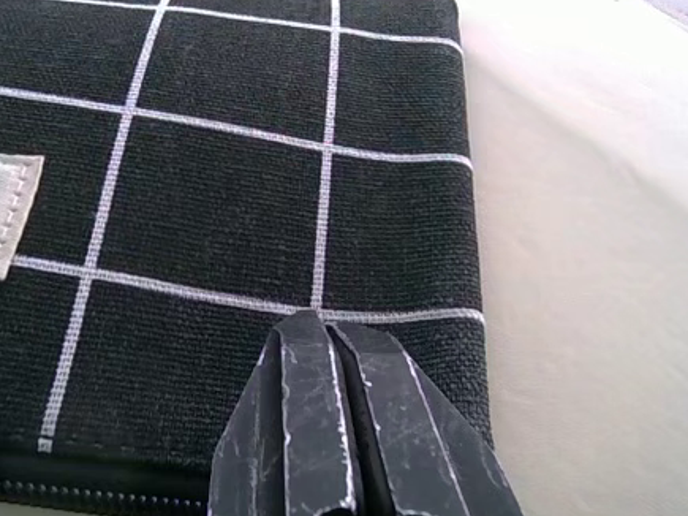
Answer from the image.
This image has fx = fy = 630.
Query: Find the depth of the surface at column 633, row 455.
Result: Its depth is about 4.3 inches.
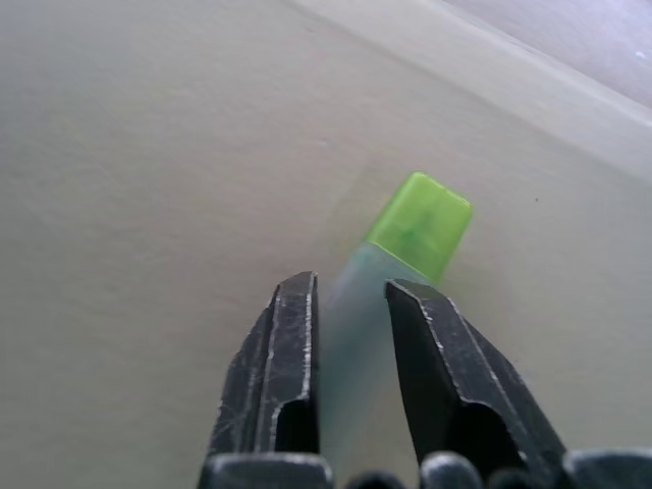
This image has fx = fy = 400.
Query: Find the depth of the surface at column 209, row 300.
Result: Its depth is about 4.2 inches.
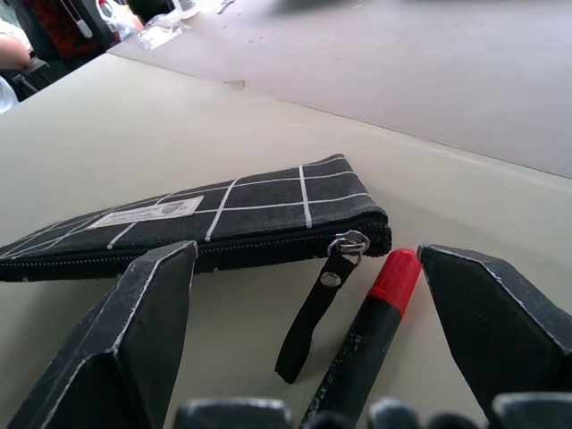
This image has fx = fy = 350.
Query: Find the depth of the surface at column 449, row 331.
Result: Its depth is about 3.4 inches.
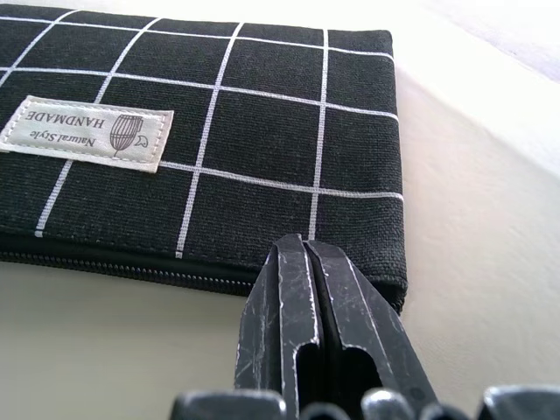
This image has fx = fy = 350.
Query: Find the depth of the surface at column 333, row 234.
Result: Its depth is about 4.1 inches.
